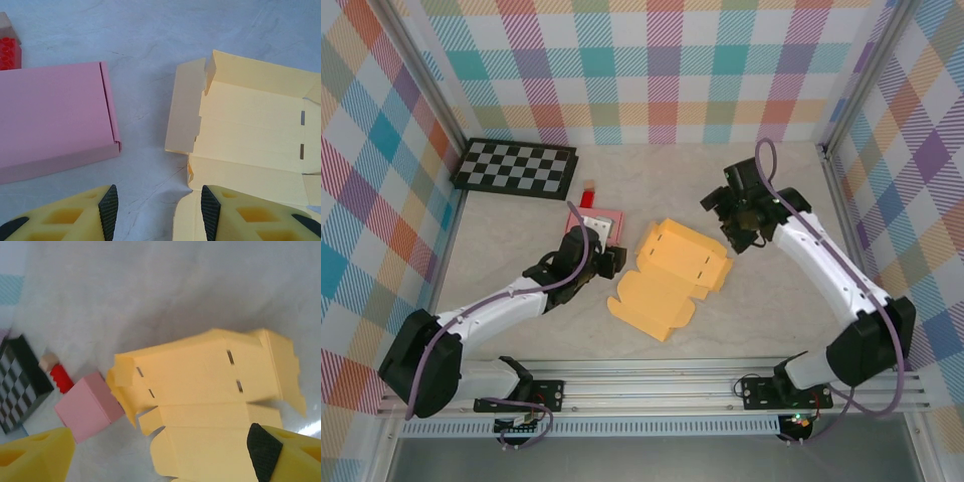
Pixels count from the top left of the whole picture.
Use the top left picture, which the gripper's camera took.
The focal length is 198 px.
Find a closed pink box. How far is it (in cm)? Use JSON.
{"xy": [52, 118], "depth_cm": 18.8}
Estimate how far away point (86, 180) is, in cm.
20.8
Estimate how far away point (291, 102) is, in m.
0.285
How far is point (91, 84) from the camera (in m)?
0.211
